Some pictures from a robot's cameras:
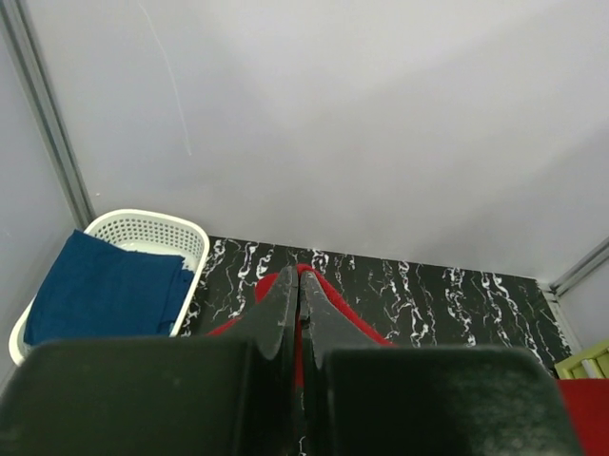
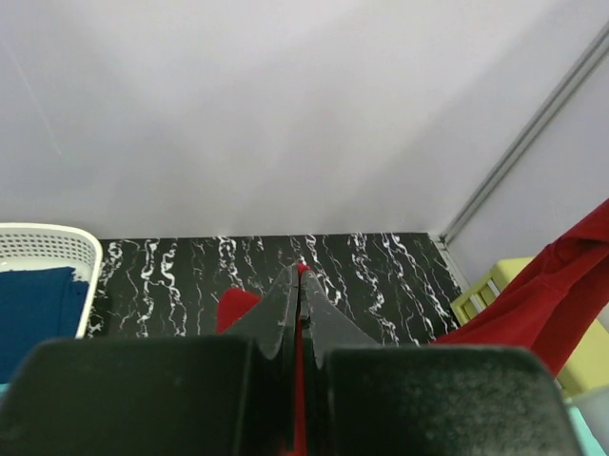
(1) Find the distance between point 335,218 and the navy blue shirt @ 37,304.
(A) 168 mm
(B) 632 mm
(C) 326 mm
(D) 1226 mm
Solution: B
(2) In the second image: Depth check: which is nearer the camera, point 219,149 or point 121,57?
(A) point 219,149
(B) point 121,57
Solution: B
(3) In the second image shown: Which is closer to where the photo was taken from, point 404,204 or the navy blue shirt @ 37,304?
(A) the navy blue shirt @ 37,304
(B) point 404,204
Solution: A
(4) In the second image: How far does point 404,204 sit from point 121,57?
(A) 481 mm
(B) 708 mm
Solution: B
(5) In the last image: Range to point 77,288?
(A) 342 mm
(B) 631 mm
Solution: B
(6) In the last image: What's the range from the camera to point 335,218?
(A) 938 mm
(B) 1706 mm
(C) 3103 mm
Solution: A
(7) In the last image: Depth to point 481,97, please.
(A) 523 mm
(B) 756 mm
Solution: B
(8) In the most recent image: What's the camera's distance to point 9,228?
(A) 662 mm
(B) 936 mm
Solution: A
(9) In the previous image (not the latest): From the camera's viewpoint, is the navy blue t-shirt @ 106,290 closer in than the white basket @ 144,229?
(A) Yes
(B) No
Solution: A
